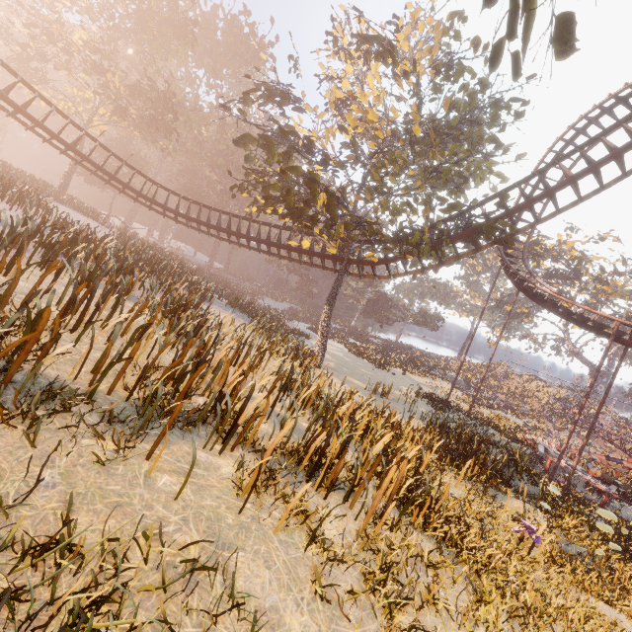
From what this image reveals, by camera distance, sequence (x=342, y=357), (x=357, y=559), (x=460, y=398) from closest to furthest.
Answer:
(x=357, y=559), (x=342, y=357), (x=460, y=398)

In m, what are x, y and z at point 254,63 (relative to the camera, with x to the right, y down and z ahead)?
(-10.10, -41.27, 51.69)

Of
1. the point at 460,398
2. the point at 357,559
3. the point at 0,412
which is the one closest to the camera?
the point at 0,412

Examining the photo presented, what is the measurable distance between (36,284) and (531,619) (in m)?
9.92

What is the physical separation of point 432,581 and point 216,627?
3217 millimetres

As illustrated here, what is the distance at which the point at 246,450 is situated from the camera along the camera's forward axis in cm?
540

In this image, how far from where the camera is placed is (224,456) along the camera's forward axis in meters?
5.02

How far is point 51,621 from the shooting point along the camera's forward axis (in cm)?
205

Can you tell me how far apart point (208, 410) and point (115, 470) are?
2.29m

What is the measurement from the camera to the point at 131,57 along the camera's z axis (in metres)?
41.1

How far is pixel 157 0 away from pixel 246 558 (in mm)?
50525

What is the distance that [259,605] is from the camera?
2951mm

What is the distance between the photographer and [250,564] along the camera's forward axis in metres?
3.34

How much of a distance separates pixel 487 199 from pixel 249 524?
56.7 feet

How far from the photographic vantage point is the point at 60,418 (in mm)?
3814

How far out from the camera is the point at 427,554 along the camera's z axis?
16.2ft

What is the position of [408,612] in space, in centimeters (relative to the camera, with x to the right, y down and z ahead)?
(114, 367, 391)

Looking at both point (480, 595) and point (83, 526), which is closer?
point (83, 526)

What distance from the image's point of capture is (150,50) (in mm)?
34562

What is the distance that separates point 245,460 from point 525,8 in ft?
21.4

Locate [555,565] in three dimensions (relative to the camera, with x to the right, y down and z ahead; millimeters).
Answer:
(6323, 6584, 8344)

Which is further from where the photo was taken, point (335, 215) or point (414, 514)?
point (335, 215)

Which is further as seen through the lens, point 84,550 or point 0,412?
point 0,412
